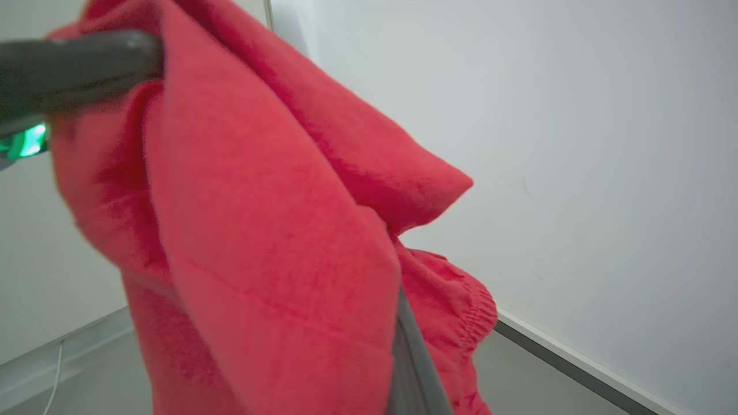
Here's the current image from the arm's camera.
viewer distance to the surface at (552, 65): 382mm.
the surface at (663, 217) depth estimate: 350mm.
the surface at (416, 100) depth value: 541mm.
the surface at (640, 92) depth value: 326mm.
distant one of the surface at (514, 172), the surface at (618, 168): The surface at (514, 172).
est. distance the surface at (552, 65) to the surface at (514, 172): 157mm.
